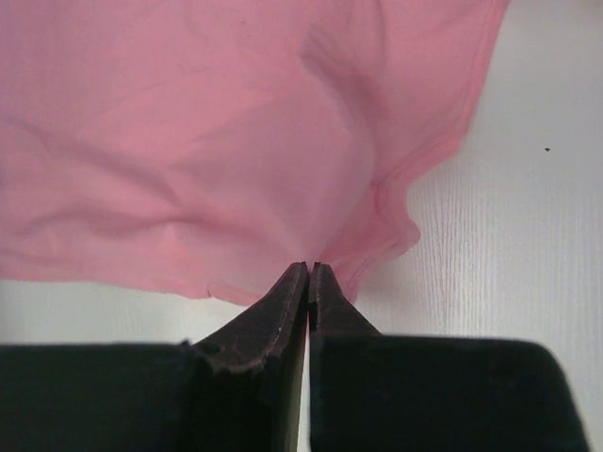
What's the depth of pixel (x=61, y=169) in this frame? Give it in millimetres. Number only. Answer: 437
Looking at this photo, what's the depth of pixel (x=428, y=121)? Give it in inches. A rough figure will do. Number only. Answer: 13
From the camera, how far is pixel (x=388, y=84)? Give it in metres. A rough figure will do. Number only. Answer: 0.34
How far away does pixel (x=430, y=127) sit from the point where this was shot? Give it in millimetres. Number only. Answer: 340
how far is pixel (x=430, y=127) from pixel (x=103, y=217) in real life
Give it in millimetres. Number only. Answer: 338
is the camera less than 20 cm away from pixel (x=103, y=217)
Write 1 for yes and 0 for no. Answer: 0
